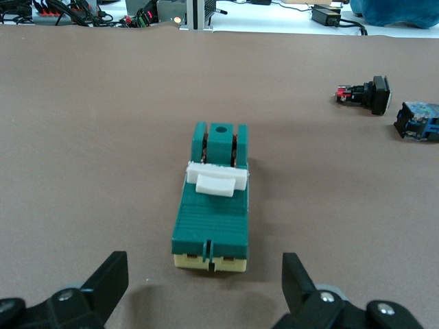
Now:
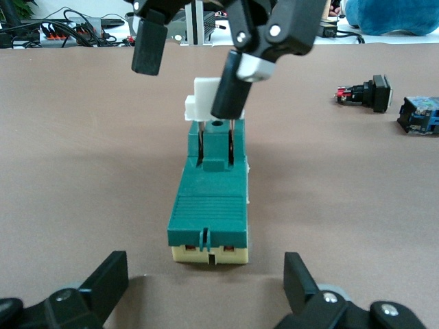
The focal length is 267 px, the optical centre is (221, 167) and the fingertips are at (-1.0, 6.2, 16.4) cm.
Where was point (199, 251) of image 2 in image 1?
[201, 260]
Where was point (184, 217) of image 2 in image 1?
[187, 227]
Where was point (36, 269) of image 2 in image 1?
[39, 269]
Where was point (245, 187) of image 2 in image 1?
[246, 198]
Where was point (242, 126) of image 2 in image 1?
[245, 133]
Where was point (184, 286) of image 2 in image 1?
[185, 291]
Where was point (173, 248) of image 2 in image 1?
[176, 255]
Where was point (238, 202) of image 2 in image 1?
[240, 214]
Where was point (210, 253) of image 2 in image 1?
[211, 262]
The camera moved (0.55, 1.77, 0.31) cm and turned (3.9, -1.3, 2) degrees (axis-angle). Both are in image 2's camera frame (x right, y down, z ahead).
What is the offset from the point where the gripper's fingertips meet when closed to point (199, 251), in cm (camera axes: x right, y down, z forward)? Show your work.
Same point in image 1: (201, 260)
Lens distortion: small
Corrected for the turn = (201, 260) rotated by (-3.9, 1.3, -2) degrees = (210, 281)
Shift in y = 281 − 251 = 30 px
Pixels from centre = 281 − 167 = 114 px
Depth = (focal length × move down − pixels from centre × move ahead) ÷ shift = (267 × 1.77 − 114 × 0.31) ÷ 30 = (472.59 − 35.34) ÷ 30 = 437.25 ÷ 30 = 14.6 cm
Right of the camera = (x − centre x) × depth ÷ focal length = (199 − 221) × 14.6 ÷ 267 = -1.2 cm
Down from the camera = (y − centre y) × depth ÷ focal length = (251 − 167) × 14.6 ÷ 267 = 4.6 cm
Offset = (right, down, depth) − fingertips = (-1.2, 4.6, 14.6) − (-1.0, 6.2, 16.4) = (-0.2, -1.6, -1.8) cm
If I closed now, would that point be between the fingertips? maybe
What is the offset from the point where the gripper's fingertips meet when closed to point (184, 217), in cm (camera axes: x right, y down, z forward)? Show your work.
Same point in image 1: (187, 227)
Lens distortion: small
Corrected for the turn = (187, 227) rotated by (-3.9, 1.3, -2) degrees = (195, 247)
Shift in y = 247 − 217 = 30 px
Pixels from centre = 247 − 167 = 80 px
Depth = (focal length × move down − pixels from centre × move ahead) ÷ shift = (267 × 1.77 − 80 × 0.31) ÷ 30 = (472.59 − 24.8) ÷ 30 = 447.79 ÷ 30 = 14.9 cm
Right of the camera = (x − centre x) × depth ÷ focal length = (184 − 221) × 14.9 ÷ 267 = -2.1 cm
Down from the camera = (y − centre y) × depth ÷ focal length = (217 − 167) × 14.9 ÷ 267 = 2.8 cm
Offset = (right, down, depth) − fingertips = (-2.1, 2.8, 14.9) − (-1.0, 6.2, 16.4) = (-1.1, -3.4, -1.5) cm
If I closed now, would that point be between the fingertips? no
